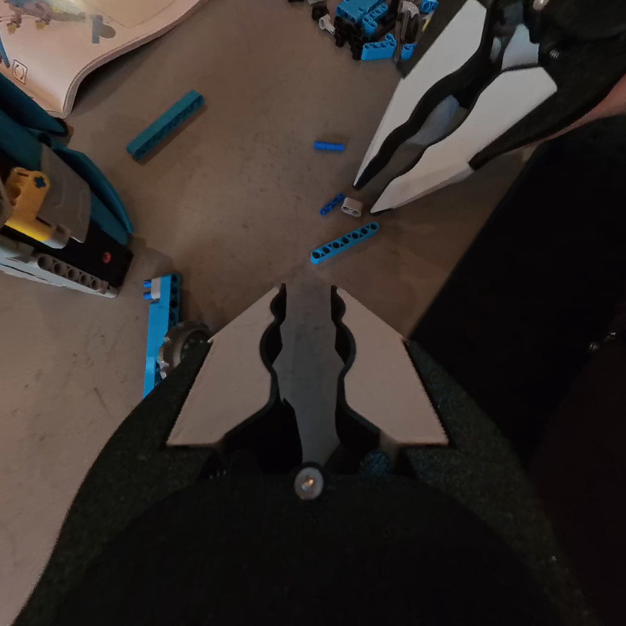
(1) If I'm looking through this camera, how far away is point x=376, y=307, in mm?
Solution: It's roughly 186 millimeters from the lens.
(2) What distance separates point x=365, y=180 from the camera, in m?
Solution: Depth: 0.187 meters.
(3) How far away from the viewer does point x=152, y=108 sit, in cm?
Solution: I'd estimate 20.1 centimeters.
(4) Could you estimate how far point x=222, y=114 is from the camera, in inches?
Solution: Estimated at 8.1 inches.
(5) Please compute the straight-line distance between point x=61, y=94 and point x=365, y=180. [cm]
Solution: 22.3 centimeters or so.
